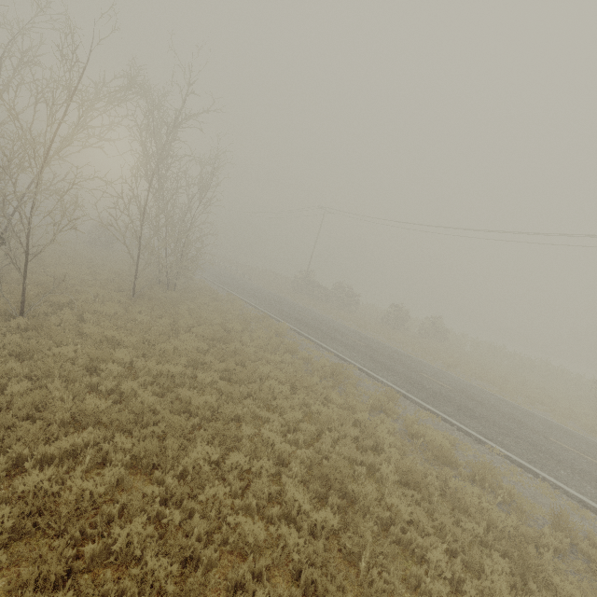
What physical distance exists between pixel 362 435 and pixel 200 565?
18.5ft

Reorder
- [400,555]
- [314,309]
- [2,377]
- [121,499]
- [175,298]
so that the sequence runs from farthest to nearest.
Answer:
1. [314,309]
2. [175,298]
3. [2,377]
4. [400,555]
5. [121,499]

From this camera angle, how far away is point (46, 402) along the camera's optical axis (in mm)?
6836

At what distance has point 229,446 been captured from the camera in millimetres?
7156

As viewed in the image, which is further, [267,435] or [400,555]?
[267,435]

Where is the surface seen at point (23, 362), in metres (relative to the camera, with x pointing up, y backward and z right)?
(-1.84, -8.59, -7.90)

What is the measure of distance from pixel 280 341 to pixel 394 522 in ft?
33.0

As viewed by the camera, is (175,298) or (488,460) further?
(175,298)

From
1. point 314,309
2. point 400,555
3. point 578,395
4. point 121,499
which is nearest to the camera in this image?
point 121,499

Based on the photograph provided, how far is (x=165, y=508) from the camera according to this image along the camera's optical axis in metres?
5.29

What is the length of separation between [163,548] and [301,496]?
2468mm

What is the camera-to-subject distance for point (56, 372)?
746 centimetres

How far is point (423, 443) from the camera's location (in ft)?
31.3

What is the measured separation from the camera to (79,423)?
22.3 feet

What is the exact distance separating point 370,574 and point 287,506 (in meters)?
1.68

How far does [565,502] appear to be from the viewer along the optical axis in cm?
827

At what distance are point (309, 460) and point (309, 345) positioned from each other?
10.4m

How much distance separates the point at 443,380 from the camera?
16391 millimetres

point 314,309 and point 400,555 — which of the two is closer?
point 400,555

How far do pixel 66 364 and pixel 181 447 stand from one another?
470 cm

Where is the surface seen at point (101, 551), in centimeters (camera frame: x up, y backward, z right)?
(-358, -422, -279)
